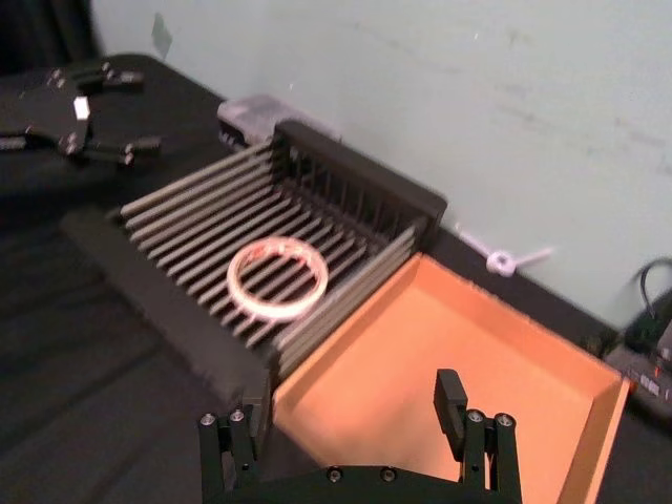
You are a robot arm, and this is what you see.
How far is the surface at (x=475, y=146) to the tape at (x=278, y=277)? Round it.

0.24 meters

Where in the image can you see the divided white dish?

No divided white dish visible

